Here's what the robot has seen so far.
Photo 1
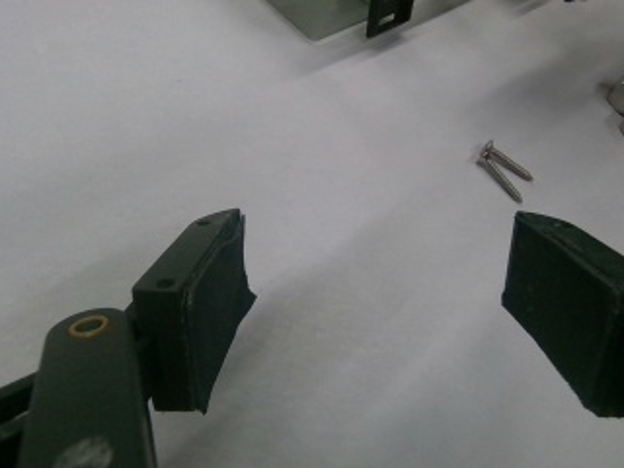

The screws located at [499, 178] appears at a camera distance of 0.17m.
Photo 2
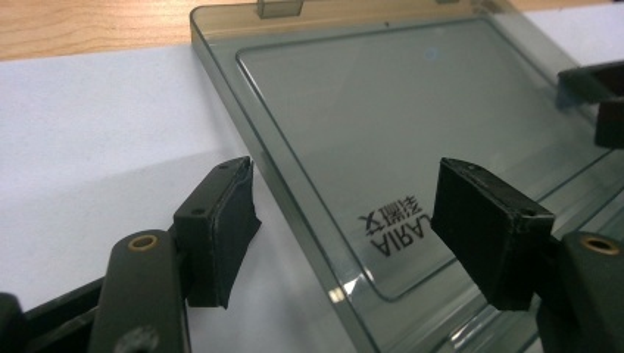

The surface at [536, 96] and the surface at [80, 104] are 0.24m apart.
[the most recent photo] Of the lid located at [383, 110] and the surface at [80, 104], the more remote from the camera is the lid located at [383, 110].
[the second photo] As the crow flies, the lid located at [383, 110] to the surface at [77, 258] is 0.12m.
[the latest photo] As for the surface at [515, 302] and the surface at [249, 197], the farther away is the surface at [249, 197].
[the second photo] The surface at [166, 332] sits 0.04m from the camera.
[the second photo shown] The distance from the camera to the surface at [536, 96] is 0.20m.
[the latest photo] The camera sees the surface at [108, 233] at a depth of 0.09m.
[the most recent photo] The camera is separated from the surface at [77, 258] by 0.09m.
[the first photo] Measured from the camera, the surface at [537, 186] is 0.17m away.
